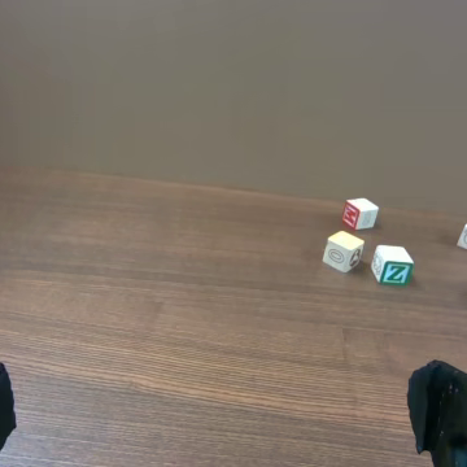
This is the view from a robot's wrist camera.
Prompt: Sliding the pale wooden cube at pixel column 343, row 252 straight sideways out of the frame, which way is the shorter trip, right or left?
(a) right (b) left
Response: (a) right

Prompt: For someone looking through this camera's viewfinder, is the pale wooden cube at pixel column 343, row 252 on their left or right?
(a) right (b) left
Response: (a) right

